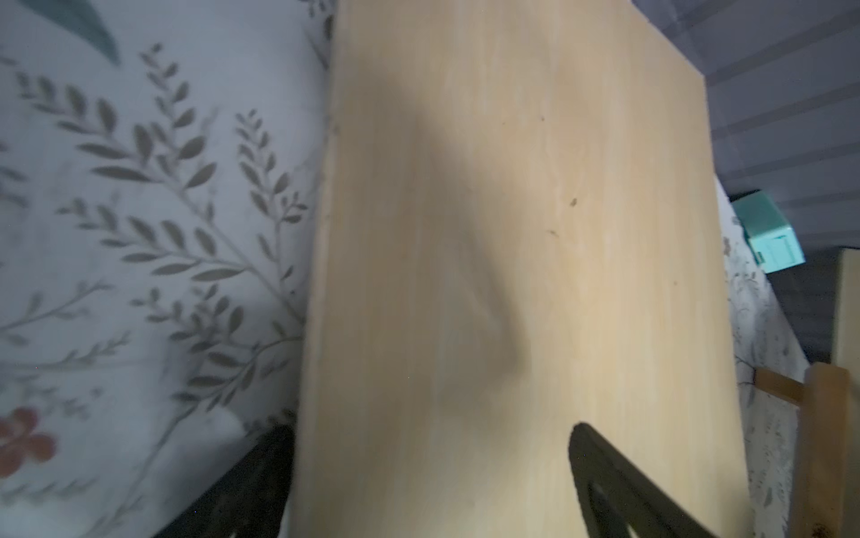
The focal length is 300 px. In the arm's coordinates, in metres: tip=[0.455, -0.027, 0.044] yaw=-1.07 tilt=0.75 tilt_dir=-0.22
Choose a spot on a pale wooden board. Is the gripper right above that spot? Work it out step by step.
Pale wooden board: at (512, 312)
Going straight down, the gripper lands at: (423, 434)
Gap right in the picture ≈ 0.041 m
Gap up in the picture ≈ 0.036 m
Picture right, in the arm's axes = (cos(yaw), sin(yaw)) = (cos(-1.07), sin(-1.07)) = (0.480, -0.877)
Picture up, in the arm's axes = (-sin(yaw), cos(yaw)) = (0.877, 0.480)
Move = gap right × picture right + gap up × picture up = 0.041 × (0.480, -0.877) + 0.036 × (0.877, 0.480) = (0.051, -0.019) m
Target = tip + move = (0.455, -0.027) + (0.051, -0.019) = (0.506, -0.046) m
Distance to move = √(0.051² + (-0.019)²) = 0.054 m
Lined up (within 0.02 m)? 0.054 ≥ 0.02, so no
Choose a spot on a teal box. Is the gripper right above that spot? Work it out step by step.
Teal box: at (768, 232)
Going straight down, the gripper lands at: (423, 434)
Gap right in the picture ≈ 0.391 m
Gap up in the picture ≈ 0.097 m
Picture right, in the arm's axes = (cos(yaw), sin(yaw)) = (cos(-1.07), sin(-1.07)) = (0.480, -0.877)
Picture up, in the arm's axes = (-sin(yaw), cos(yaw)) = (0.877, 0.480)
Move = gap right × picture right + gap up × picture up = 0.391 × (0.480, -0.877) + 0.097 × (0.877, 0.480) = (0.273, -0.296) m
Target = tip + move = (0.455, -0.027) + (0.273, -0.296) = (0.728, -0.323) m
Distance to move = √(0.273² + (-0.296)²) = 0.403 m
Lined up (within 0.02 m)? 0.403 ≥ 0.02, so no
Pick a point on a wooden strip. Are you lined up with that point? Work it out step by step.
Wooden strip: at (768, 382)
Going straight down, the gripper lands at: (423, 434)
Gap right in the picture ≈ 0.418 m
Gap up in the picture ≈ -0.046 m (measured in the arm's xy plane; from this camera angle, the point appears above the landing spot)
Picture right, in the arm's axes = (cos(yaw), sin(yaw)) = (cos(-1.07), sin(-1.07)) = (0.480, -0.877)
Picture up, in the arm's axes = (-sin(yaw), cos(yaw)) = (0.877, 0.480)
Move = gap right × picture right + gap up × picture up = 0.418 × (0.480, -0.877) + (-0.046) × (0.877, 0.480) = (0.160, -0.389) m
Target = tip + move = (0.455, -0.027) + (0.160, -0.389) = (0.615, -0.416) m
Distance to move = √(0.160² + (-0.389)²) = 0.421 m
Lined up (within 0.02 m)? 0.421 ≥ 0.02, so no
